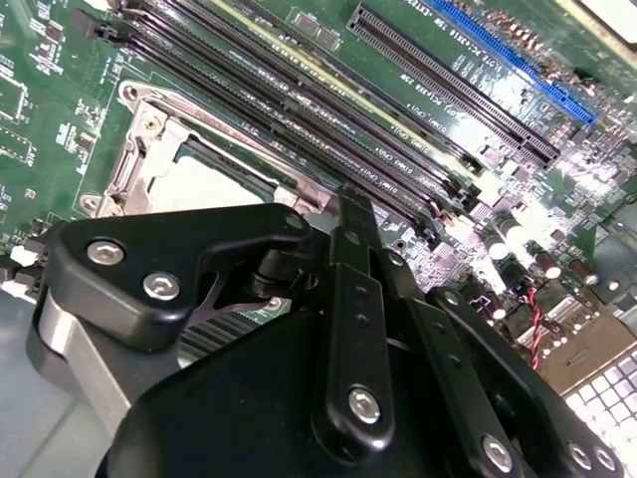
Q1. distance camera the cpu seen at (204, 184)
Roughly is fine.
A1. ~159 mm.

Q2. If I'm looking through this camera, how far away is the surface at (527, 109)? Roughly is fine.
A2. ~145 mm.

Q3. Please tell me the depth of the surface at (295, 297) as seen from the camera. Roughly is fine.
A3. ~112 mm.

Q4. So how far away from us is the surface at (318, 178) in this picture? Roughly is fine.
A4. ~161 mm.

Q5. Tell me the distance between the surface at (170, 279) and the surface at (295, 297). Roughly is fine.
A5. ~43 mm.

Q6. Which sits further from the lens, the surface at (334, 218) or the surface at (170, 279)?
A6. The surface at (334, 218).

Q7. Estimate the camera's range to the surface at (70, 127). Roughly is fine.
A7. ~159 mm.

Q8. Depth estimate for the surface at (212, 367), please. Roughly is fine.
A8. ~66 mm.

